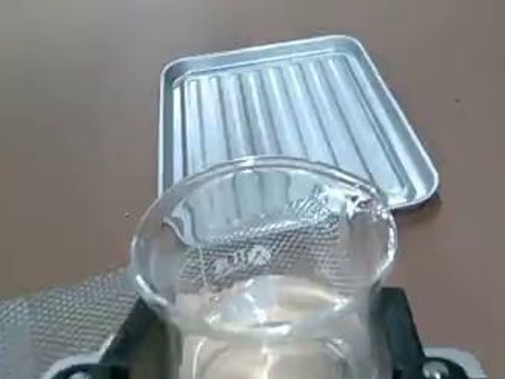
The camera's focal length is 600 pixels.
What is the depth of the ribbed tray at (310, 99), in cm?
52.8
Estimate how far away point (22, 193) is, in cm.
46.2
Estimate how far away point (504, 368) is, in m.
0.312
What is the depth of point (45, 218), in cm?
43.6
